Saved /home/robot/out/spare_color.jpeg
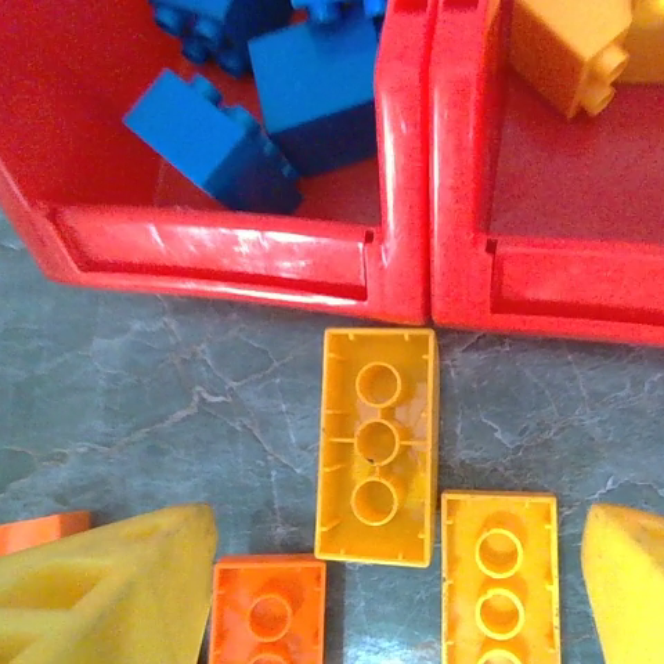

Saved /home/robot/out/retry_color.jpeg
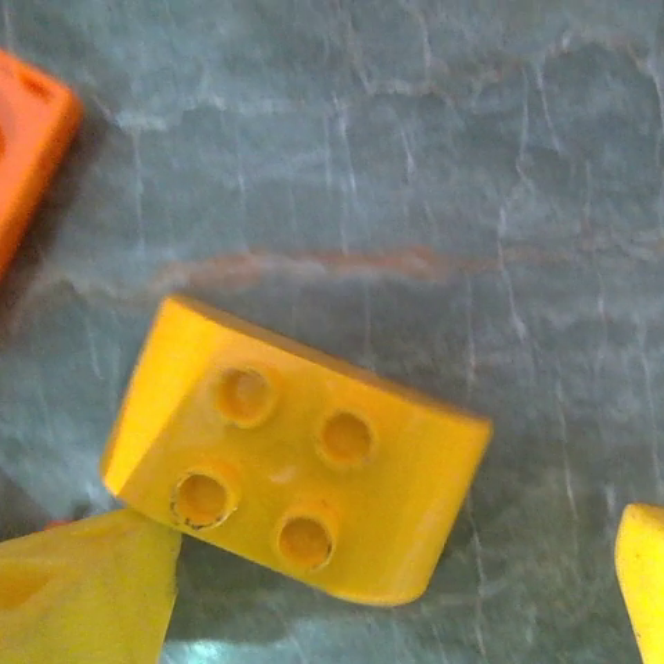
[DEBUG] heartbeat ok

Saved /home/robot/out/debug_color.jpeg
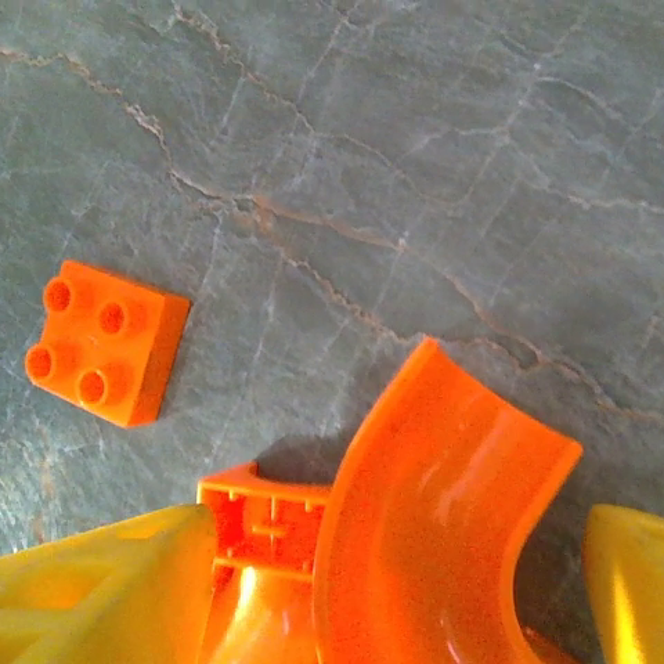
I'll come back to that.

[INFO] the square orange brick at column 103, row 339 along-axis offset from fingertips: 1.6 inches
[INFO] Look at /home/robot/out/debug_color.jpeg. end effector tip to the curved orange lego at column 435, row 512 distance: 0.3 inches
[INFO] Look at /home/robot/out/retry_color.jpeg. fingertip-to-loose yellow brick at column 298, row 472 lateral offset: Left by 0.6 inches
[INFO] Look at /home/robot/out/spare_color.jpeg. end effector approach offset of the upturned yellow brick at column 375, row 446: 2.1 inches
